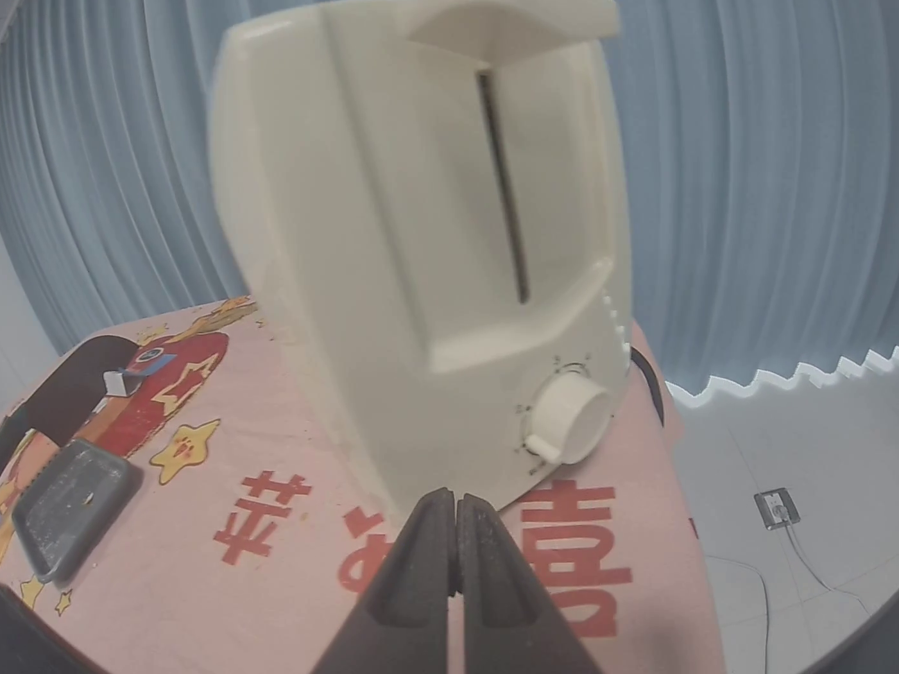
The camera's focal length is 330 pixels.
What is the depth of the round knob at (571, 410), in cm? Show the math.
Physical size ≈ 3.0 cm
Endpoints: (546, 462), (588, 378)
Apparent size = √((588 - 546)² + (462 - 378)²) = 94 px
Distance = focal length × physical size / apparent size = 330 × 3.0 / 94 = 10.5 cm
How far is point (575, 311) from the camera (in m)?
0.102
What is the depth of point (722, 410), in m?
0.952
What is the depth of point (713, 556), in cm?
59.4
